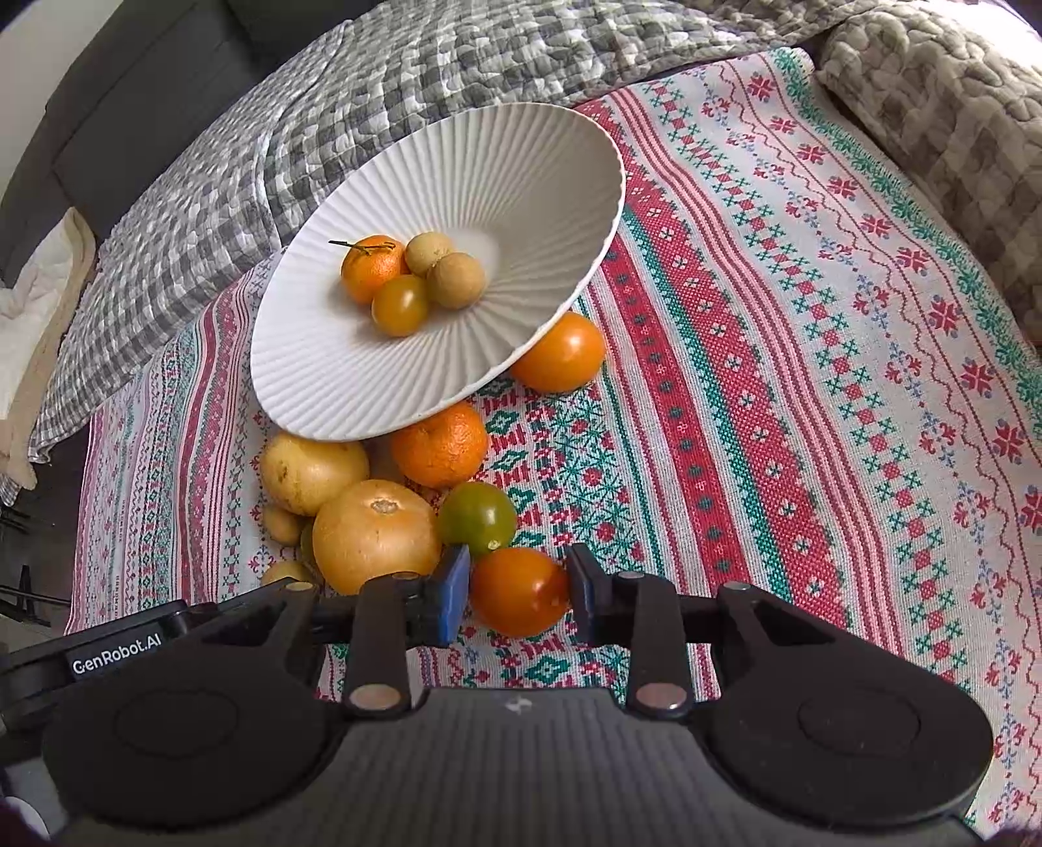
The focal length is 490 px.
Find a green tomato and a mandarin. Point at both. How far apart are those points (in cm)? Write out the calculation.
Green tomato: pixel (475, 516), depth ~ 16.8 cm
Mandarin: pixel (439, 451), depth ~ 17.9 cm
Offset across the image ~ 2.7 cm
Depth offset = 17.9 - 16.8 = 1.1 cm
Distance = sqrt(offset across the image**2 + depth offset**2) = sqrt(2.7**2 + 1.1**2) = 2.9 cm
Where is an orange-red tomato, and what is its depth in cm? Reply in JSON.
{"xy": [519, 589], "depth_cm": 14.3}
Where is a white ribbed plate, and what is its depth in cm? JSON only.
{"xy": [522, 184], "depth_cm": 22.2}
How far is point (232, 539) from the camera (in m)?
0.24
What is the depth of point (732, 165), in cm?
19.1
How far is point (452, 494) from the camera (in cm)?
17.5
